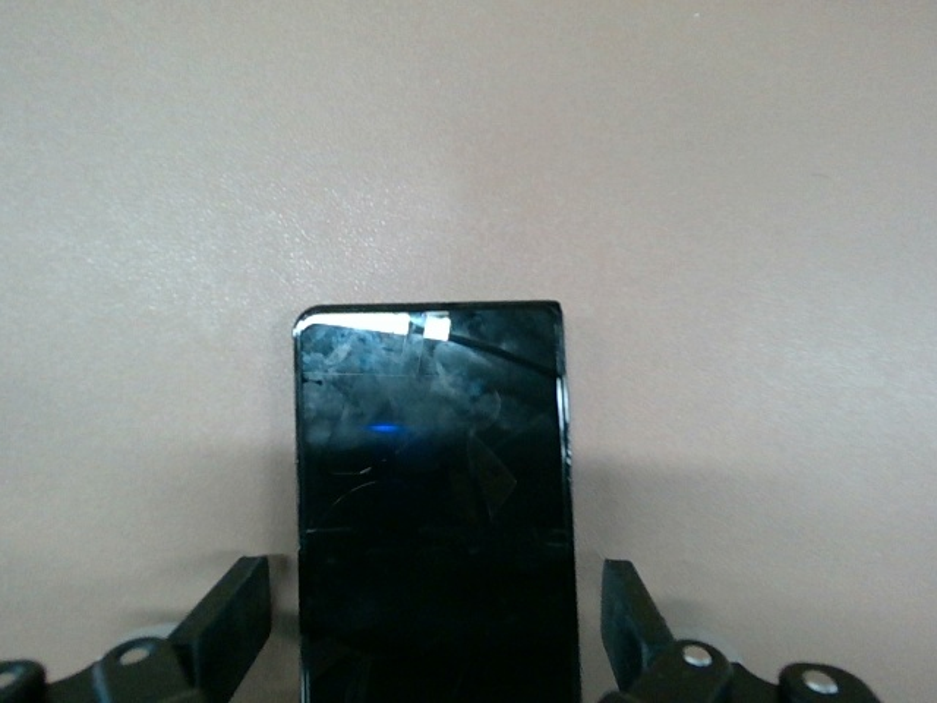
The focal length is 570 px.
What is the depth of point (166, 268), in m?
0.152
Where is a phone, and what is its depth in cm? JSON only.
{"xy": [437, 570], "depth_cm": 14.0}
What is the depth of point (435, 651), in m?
0.139
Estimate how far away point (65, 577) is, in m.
0.146
